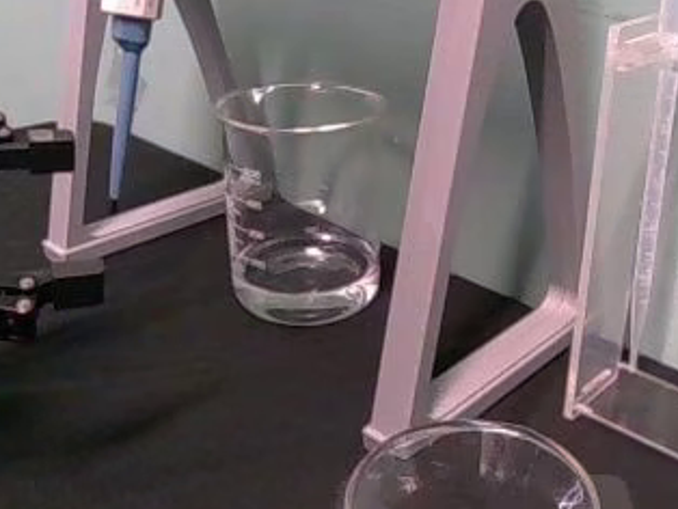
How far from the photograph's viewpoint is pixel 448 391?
403 mm

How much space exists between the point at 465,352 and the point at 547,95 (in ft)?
0.497

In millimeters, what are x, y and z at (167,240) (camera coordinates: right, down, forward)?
(-113, -10, 587)

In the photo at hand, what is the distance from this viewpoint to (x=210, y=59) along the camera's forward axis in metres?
0.588

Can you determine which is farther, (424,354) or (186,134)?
(186,134)

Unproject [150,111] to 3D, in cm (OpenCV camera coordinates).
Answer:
(-16.0, -12.4, 75.5)

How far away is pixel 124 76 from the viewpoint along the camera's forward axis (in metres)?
0.467

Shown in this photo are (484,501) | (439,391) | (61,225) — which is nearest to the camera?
(484,501)

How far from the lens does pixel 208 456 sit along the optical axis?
0.393m

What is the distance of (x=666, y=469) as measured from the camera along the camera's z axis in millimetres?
365

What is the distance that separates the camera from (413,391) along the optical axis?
36.7 centimetres

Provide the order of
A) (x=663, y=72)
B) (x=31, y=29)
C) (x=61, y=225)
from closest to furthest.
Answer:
(x=663, y=72)
(x=61, y=225)
(x=31, y=29)

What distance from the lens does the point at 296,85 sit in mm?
514

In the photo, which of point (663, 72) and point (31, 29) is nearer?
point (663, 72)

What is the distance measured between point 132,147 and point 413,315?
1.530 feet

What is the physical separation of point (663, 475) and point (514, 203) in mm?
184

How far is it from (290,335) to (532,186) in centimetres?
15.9

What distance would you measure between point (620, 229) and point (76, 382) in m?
0.278

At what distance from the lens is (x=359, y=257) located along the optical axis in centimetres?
49.1

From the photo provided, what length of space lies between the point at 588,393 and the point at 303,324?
0.538ft

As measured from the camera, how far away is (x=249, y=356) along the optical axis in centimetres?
46.0

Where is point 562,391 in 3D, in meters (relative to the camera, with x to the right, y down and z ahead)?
(0.113, 0.069, 0.421)

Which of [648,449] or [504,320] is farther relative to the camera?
[504,320]
